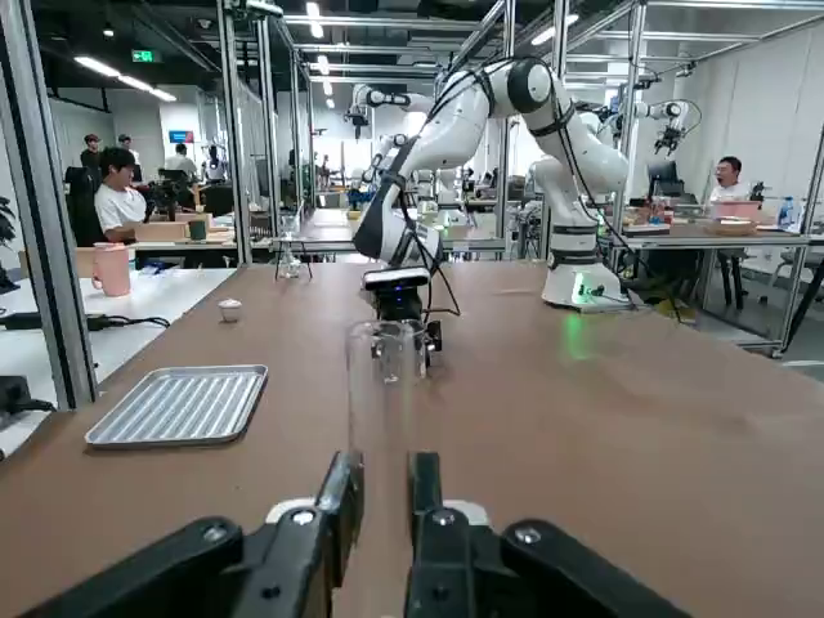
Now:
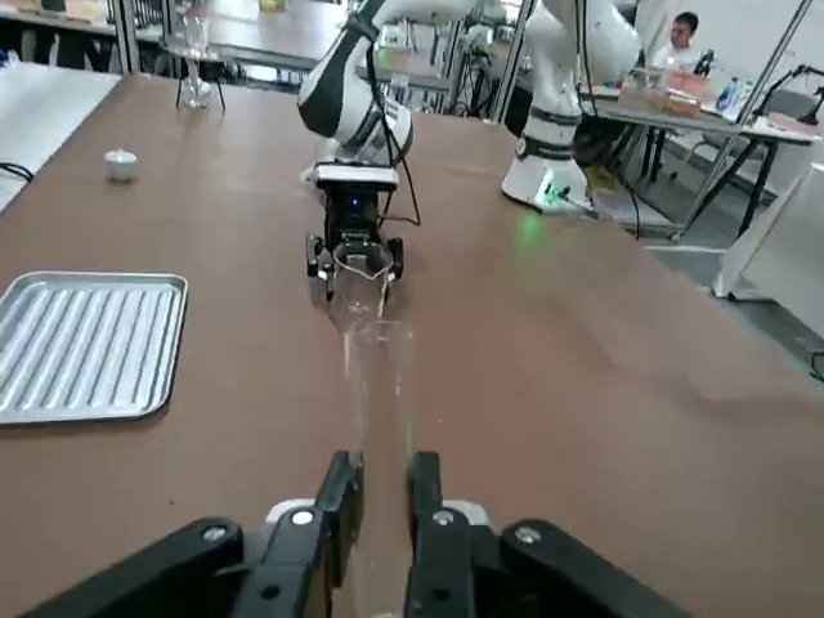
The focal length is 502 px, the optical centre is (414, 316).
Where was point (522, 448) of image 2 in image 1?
[539, 456]
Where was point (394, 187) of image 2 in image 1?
[426, 280]
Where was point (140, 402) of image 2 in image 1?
[223, 433]
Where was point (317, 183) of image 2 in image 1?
[366, 287]
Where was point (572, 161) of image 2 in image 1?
[600, 265]
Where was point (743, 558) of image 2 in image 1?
[770, 528]
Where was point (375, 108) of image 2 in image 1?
[408, 230]
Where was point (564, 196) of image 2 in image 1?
[599, 294]
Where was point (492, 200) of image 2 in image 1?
[535, 308]
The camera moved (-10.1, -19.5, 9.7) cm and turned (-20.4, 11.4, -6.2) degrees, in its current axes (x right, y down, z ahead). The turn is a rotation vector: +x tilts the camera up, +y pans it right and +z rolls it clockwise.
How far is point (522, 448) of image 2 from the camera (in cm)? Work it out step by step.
Same point in image 1: (539, 456)
Lens distortion: small
Without the rotation = (539, 456) rotated by (20.4, -11.4, 6.2) degrees = (428, 279)
Parallax in y = 279 - 448 = -169 px
Pixels from centre = 279 - 316 = -37 px
Depth = (focal length * move down - pixels from centre * move ahead) / parallax = (502 * (-19.5) - (-37) * 9.7) / (-169) = (-9789 - (-358.9)) / (-169) = -9430.1 / (-169) = 55.8 cm
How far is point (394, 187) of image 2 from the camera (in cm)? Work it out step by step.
Same point in image 1: (426, 280)
Lens distortion: small
Without the rotation = (426, 280) rotated by (20.4, -11.4, 6.2) degrees = (335, 81)
Parallax in y = 81 - 187 = -106 px
Pixels from centre = 81 - 316 = -235 px
Depth = (focal length * move down - pixels from centre * move ahead) / parallax = (502 * (-19.5) - (-235) * 9.7) / (-106) = (-9789 - (-2279.5)) / (-106) = -7509.5 / (-106) = 70.8 cm
